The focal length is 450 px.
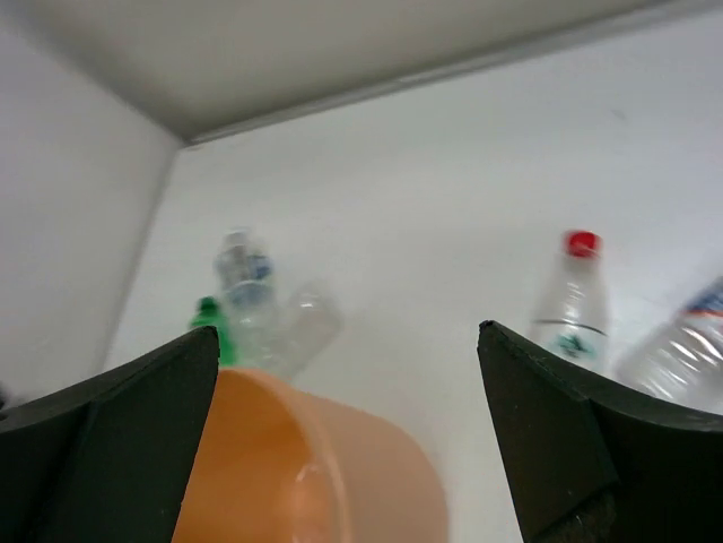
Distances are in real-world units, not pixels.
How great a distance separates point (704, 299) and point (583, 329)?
0.320 ft

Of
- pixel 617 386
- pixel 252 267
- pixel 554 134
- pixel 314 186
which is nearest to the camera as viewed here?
pixel 617 386

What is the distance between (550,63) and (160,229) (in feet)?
2.424

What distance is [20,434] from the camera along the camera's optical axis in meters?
0.064

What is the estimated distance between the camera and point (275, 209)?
0.739m

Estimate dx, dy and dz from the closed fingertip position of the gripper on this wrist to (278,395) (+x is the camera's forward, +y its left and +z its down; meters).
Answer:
(0.153, 0.053, 0.063)

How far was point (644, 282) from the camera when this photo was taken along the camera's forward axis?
0.438 meters

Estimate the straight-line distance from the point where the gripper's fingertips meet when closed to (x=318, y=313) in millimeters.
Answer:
472

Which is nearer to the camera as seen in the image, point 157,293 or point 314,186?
point 314,186

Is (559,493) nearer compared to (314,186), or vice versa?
(559,493)

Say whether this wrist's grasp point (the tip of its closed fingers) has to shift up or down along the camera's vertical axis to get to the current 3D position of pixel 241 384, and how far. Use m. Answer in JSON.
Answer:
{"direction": "down", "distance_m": 0.067}

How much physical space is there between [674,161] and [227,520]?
0.593 meters

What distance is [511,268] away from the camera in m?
0.508

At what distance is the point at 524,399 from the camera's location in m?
0.105

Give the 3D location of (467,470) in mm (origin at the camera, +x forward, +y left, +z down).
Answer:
(452, -105, 198)

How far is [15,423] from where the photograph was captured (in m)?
0.072

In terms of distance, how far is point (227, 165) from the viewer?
33.60 inches

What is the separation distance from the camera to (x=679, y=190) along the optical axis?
45.3 cm

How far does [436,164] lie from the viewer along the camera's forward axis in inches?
24.15

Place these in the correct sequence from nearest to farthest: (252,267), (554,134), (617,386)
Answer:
(617,386) → (554,134) → (252,267)

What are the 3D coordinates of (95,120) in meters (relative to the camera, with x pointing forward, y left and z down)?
(0.844, 0.513, -0.295)

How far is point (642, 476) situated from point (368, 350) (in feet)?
1.648

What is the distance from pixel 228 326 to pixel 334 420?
41.2cm

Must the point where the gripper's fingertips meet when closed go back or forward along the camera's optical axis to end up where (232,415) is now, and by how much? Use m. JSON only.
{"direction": "forward", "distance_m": 0.261}

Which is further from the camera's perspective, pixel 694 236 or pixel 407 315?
pixel 407 315

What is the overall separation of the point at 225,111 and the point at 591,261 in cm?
76.9

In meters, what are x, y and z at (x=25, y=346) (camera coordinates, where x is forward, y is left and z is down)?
(0.728, 0.558, 0.119)
